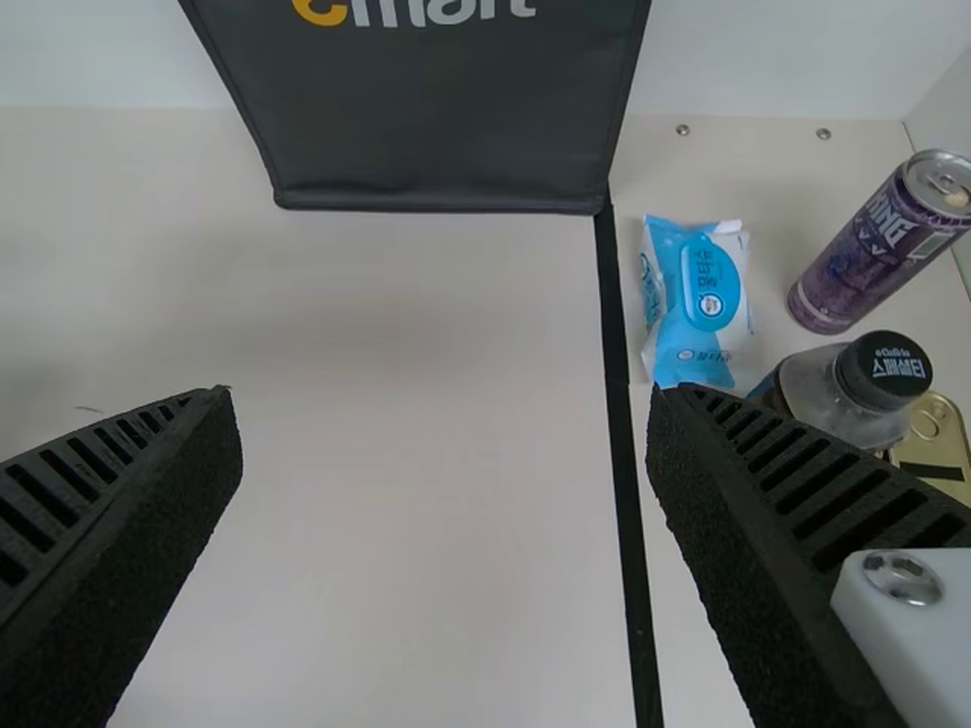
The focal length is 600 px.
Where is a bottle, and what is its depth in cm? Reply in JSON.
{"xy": [851, 390], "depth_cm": 30.4}
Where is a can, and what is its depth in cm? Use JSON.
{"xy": [918, 211], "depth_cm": 35.6}
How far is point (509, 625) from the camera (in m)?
0.40
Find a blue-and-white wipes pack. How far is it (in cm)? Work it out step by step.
Position in the image: (692, 266)
Endpoints: (644, 304), (747, 303)
Size in pixels = sqrt((747 - 644)^2 + (304 - 303)^2) = 103 px
Physical size: about 7.9 cm
Distance from the camera = focal length * physical size / size in pixels = 600 * 7.9 / 103 = 46.0 cm
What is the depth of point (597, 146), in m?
0.47
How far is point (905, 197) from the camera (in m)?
0.36
